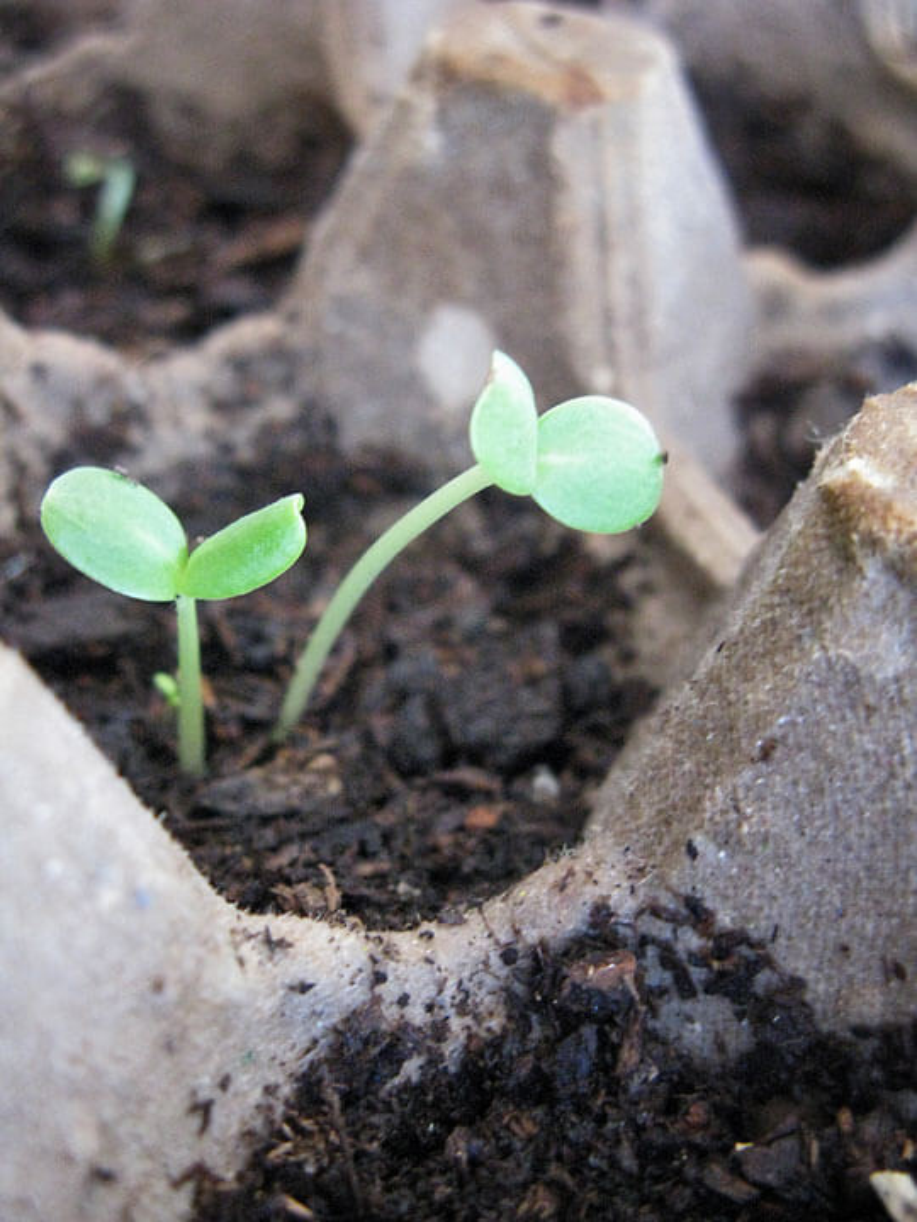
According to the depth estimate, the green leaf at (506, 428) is 0.128 m from the camera.
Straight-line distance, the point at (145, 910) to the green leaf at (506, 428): 0.039 m.
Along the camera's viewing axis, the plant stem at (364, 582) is 0.144 m out.
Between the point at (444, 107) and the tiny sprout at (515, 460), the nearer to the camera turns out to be the tiny sprout at (515, 460).
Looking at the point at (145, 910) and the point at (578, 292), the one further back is the point at (578, 292).
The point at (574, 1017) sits 0.132 m from the camera.
